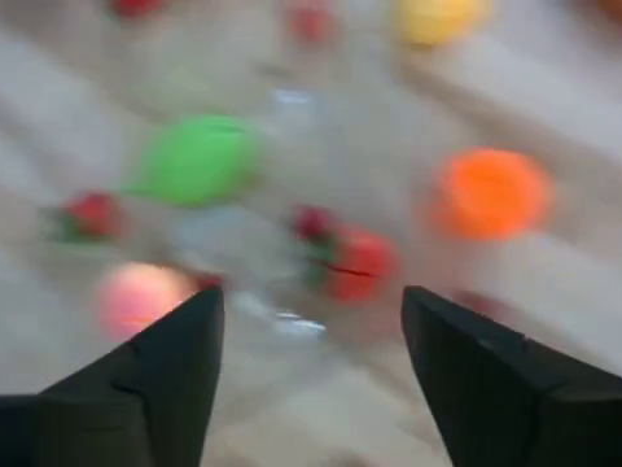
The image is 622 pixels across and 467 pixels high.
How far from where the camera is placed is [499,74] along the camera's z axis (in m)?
0.274

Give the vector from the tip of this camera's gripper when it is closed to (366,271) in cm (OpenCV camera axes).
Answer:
(2.5, 0.2, 12.1)

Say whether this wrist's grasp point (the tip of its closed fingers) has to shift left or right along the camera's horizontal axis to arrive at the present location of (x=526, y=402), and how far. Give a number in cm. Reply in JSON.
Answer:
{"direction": "right", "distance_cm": 2.8}

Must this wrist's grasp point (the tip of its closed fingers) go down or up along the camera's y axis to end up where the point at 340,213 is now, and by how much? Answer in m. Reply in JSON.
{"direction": "up", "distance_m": 0.031}

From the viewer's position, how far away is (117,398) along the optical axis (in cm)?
5.3

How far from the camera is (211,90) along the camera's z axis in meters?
0.287

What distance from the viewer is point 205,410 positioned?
0.278 ft

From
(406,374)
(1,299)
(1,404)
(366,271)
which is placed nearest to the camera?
(1,404)

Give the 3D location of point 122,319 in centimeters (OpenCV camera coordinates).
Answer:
(-10.8, 4.9, 23.4)

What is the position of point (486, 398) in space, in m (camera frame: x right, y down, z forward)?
(0.030, 0.028, 0.074)

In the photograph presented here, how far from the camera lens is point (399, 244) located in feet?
0.885

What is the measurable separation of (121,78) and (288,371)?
23.4 cm

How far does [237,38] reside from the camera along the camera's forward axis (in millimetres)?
289

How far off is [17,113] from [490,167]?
0.324m

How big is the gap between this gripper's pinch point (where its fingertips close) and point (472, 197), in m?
0.154

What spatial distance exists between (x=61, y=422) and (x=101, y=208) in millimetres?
279

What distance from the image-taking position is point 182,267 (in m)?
0.278

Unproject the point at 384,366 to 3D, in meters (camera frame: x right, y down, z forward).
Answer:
(0.045, 0.082, 0.264)

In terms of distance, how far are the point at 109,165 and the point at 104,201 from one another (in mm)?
26

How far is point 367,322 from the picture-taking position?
26.7 centimetres

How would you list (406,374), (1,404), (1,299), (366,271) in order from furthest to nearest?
(1,299)
(406,374)
(366,271)
(1,404)

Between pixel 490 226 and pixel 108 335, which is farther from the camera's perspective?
pixel 108 335

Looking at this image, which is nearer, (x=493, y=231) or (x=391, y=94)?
(x=493, y=231)

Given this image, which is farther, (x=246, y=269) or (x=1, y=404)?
(x=246, y=269)

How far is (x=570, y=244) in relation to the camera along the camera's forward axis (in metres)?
0.262

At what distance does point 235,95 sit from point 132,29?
9.3 centimetres

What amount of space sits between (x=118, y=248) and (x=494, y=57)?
10.91 inches
